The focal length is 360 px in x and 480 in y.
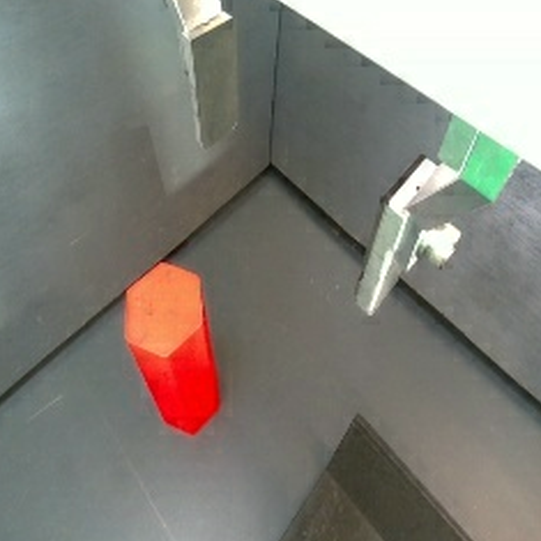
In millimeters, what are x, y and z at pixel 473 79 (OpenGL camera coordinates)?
(39, 28, -71)

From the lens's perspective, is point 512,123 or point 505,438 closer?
point 512,123

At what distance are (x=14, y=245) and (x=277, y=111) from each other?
0.273 m

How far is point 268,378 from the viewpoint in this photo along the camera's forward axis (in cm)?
30.2

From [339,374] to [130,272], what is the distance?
0.201m

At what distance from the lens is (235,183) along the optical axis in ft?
1.284

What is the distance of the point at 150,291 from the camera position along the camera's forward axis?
0.218 m

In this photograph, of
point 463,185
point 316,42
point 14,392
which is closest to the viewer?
point 463,185

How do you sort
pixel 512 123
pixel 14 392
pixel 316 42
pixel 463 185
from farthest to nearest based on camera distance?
pixel 316 42 → pixel 14 392 → pixel 463 185 → pixel 512 123

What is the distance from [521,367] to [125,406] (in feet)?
1.052

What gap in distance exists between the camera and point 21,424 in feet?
0.915

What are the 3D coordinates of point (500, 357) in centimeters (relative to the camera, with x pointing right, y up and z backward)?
(19.0, -5.4, -29.9)

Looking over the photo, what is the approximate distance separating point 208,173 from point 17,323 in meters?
0.197

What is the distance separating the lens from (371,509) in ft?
0.807

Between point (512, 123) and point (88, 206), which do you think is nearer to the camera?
point (512, 123)

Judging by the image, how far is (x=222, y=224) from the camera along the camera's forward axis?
380mm

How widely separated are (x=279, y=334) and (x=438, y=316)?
147mm

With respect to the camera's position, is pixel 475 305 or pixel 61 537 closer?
pixel 61 537

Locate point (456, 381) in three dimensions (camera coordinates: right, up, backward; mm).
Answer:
(157, -70, -305)

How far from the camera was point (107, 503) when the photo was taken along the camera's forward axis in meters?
0.255

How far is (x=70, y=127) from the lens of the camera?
0.299 metres

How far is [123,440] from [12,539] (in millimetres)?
82

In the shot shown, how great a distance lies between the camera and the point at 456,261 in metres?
0.316
